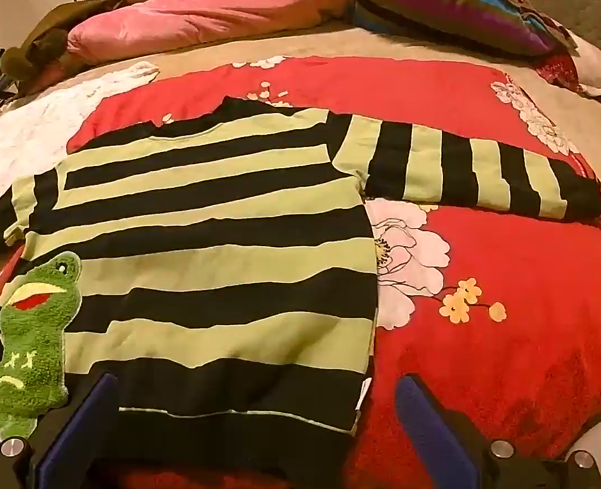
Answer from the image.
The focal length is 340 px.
Point to a red floral blanket, then give the depth in mm. Answer in JSON.
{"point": [511, 349], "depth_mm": 236}
So how far away from us is pixel (403,225) in this picture, in mm? A rough figure will do. Answer in JSON.
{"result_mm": 329}
